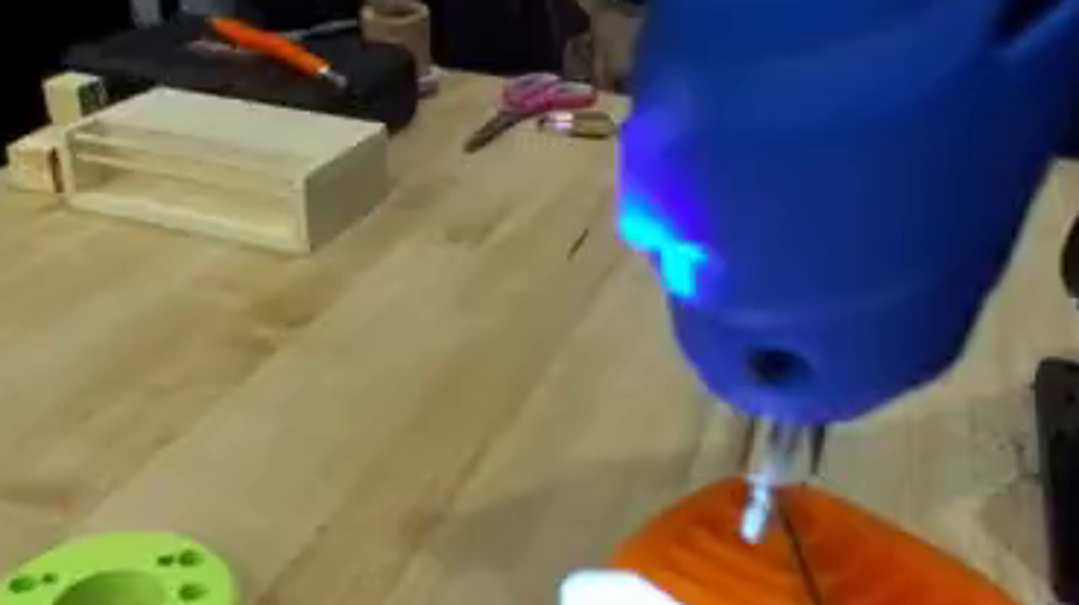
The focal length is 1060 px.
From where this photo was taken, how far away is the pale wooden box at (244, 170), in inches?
26.2in.

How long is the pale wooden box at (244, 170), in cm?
I'd put the pale wooden box at (244, 170) at 21.3cm.

